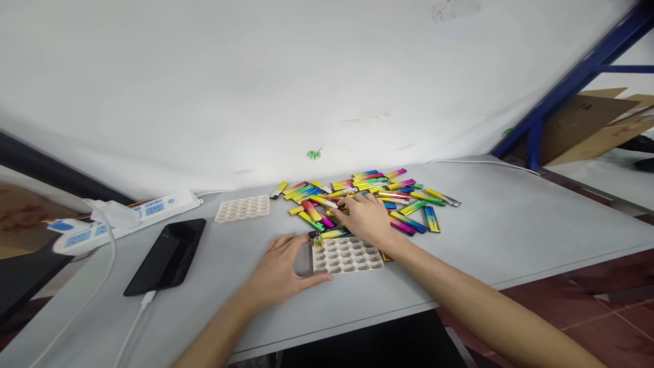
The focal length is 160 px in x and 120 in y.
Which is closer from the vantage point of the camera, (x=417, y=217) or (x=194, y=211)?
(x=417, y=217)

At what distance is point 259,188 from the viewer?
47.3cm

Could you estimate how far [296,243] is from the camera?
263mm

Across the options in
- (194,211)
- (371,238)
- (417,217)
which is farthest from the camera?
(194,211)

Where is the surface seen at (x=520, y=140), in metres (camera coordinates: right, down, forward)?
(0.617, -0.191, 0.528)

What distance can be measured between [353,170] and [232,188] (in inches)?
14.20

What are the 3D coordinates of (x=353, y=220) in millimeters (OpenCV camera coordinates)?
(42, 84, 292)

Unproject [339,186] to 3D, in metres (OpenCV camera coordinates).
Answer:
(0.025, 0.006, 0.445)

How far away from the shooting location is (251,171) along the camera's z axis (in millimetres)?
445

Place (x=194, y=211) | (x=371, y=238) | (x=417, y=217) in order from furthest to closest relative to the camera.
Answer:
(x=194, y=211) > (x=417, y=217) > (x=371, y=238)

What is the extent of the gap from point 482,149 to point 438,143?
20.9 cm

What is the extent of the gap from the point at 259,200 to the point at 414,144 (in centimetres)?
47.5

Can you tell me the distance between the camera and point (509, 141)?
1.768ft

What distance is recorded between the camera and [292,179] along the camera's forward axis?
1.600 ft

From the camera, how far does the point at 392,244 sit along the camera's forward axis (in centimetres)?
25.3

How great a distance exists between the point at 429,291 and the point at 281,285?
0.674 ft

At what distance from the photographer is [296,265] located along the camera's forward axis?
0.290 metres

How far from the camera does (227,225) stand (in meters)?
0.366

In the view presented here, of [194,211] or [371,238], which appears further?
[194,211]

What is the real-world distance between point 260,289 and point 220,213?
0.253 metres

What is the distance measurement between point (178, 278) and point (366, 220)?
34.6 cm

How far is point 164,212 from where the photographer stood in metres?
0.382
